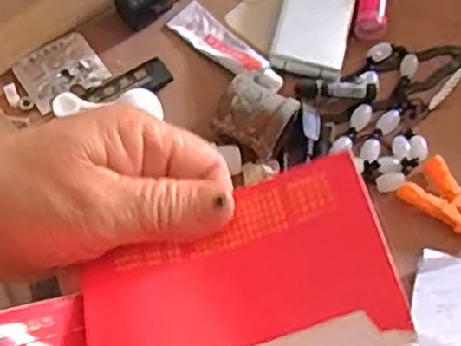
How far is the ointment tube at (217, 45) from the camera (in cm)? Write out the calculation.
Edge pixels: (180, 10), (275, 91)
Real span ~ 9.1 cm
Span in the image = sqrt((275 - 180)**2 + (91 - 10)**2) = 125 px
Focal length ~ 680 px
Distance = focal length * real span / span in the image = 680 * 9.1 / 125 = 49.5 cm
